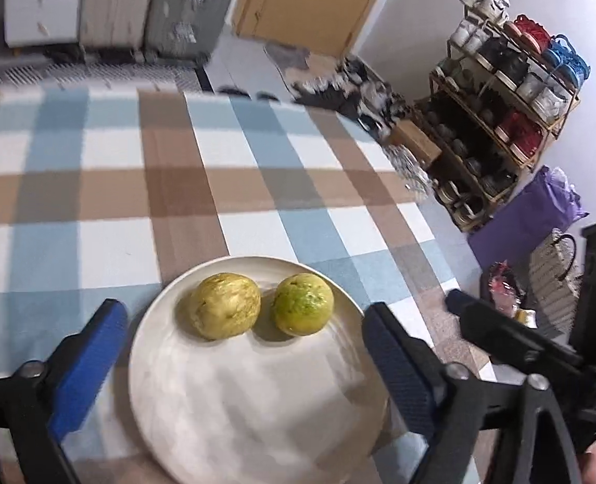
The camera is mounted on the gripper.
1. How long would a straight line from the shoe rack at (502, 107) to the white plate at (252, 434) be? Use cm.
About 175 cm.
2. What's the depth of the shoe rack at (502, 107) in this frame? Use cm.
About 131 cm.
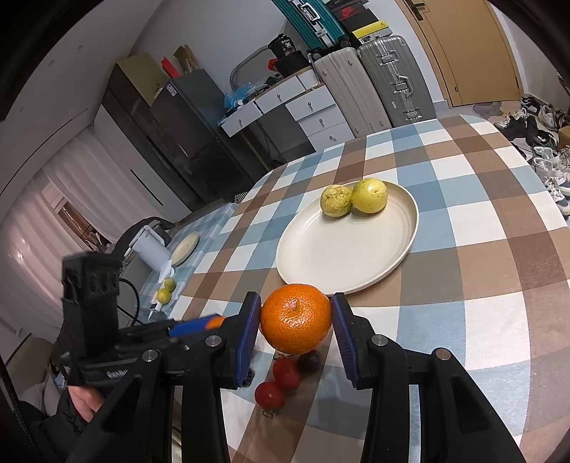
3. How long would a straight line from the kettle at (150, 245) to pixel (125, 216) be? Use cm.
About 251 cm.
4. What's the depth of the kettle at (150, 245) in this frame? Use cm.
About 100 cm.
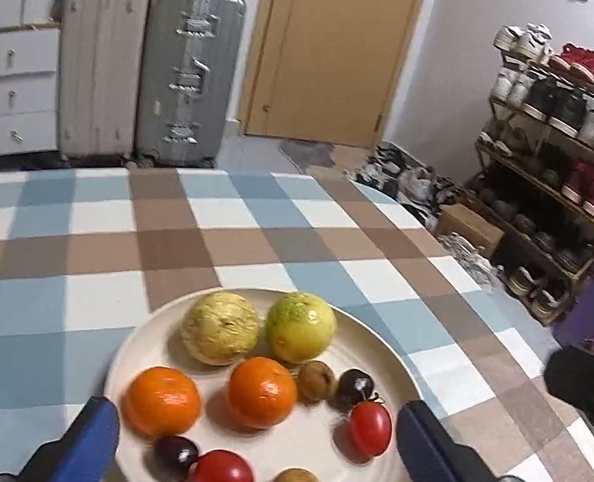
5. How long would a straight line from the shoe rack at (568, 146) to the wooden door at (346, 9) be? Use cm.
About 153 cm.
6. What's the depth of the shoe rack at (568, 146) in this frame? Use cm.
About 142 cm.
